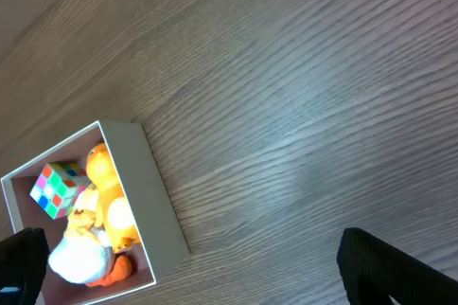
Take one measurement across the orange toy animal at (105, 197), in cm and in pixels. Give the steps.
Physical size ≈ 12.6 cm
Edges: (89, 154), (124, 249)
Size in the image = √((124 − 89)² + (249 − 154)²) = 101 px
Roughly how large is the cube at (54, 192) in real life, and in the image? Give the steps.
Physical size ≈ 7.9 cm
Edges: (42, 209), (75, 163)
Size in the image = √((75 − 42)² + (209 − 163)²) = 57 px
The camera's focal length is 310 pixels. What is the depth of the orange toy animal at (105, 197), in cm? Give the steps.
Depth = focal length × physical size ÷ size in the image = 310 × 12.6 ÷ 101 = 38.7 cm
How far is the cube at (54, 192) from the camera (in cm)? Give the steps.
Depth = focal length × physical size ÷ size in the image = 310 × 7.9 ÷ 57 = 43.0 cm
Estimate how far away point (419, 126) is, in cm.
30.7
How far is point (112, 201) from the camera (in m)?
0.380
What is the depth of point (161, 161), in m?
0.427
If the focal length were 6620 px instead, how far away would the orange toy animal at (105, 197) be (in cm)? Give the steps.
Depth = focal length × physical size ÷ size in the image = 6620 × 12.6 ÷ 101 = 825.9 cm
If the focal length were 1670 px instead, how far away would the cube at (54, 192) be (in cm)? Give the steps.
Depth = focal length × physical size ÷ size in the image = 1670 × 7.9 ÷ 57 = 231.5 cm
